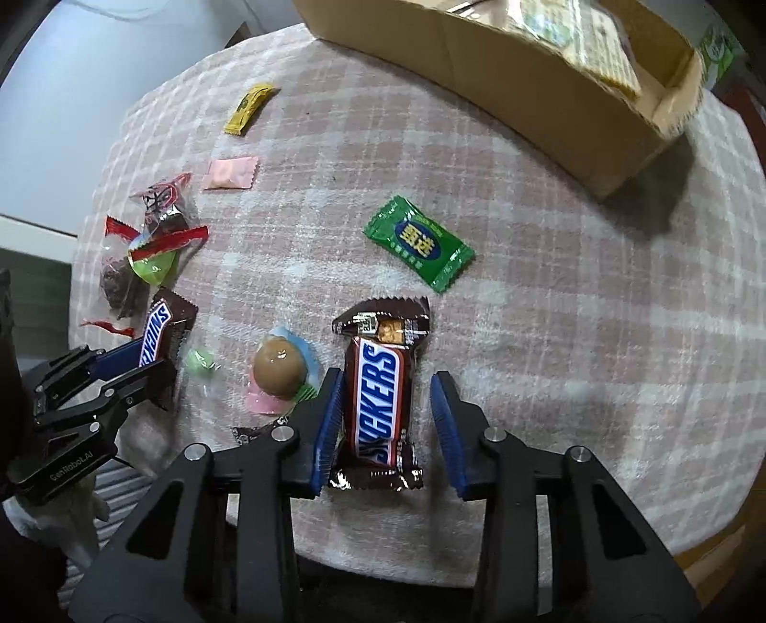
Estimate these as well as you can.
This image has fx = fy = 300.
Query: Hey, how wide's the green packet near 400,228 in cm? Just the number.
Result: 2.2
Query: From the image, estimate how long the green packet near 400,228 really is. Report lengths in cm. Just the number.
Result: 4.6
